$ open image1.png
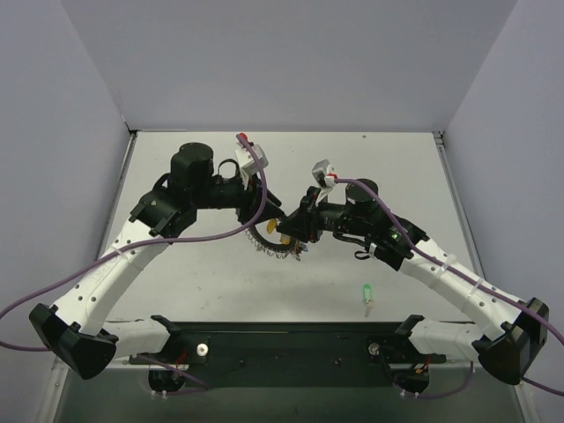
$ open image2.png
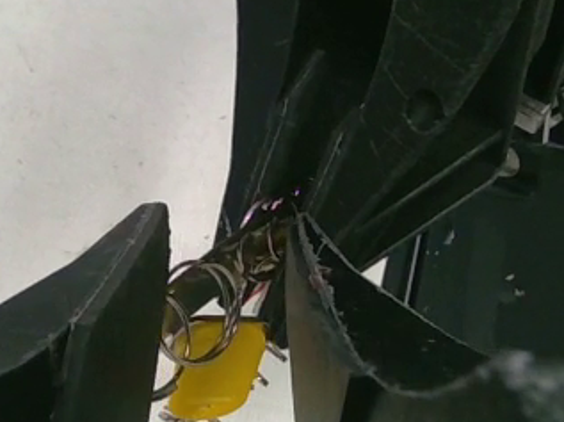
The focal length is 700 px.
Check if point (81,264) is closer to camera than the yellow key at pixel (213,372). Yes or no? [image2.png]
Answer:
yes
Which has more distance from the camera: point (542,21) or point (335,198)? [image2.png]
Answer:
point (335,198)
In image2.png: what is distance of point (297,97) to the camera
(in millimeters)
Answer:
156 mm
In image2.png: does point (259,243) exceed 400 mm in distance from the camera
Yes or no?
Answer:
no
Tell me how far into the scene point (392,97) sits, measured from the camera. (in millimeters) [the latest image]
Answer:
137 mm
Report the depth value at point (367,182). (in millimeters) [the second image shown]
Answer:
152 mm
